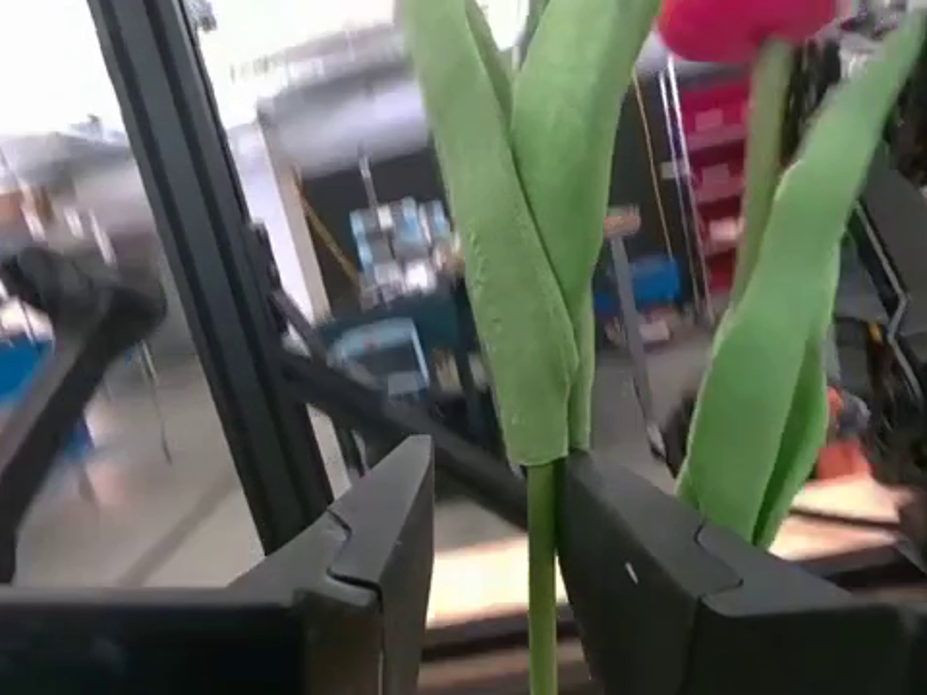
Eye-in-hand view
**The tulip stem located at (545, 562) relative to the end effector axis, up/down, as seen from the wrist camera? Give it in cm. Format: JSON Use signs: + is up.**
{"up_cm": -1.2}

**Could you work out how far sideways the hand must move to line up with the tulip stem located at (545, 562)? Give it in cm. Format: JSON Use signs: + is left.**
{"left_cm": -0.7}

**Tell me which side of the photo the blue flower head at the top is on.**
It's on the right, but it's red or pink, not blue.

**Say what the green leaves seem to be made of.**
Soft fabric or felt

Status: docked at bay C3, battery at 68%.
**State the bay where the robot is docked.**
Bay C3

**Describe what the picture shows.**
A dark gripper is around the green stem of an artificial flower, with another artificial flower beside it and a blurry, cluttered workshop behind.

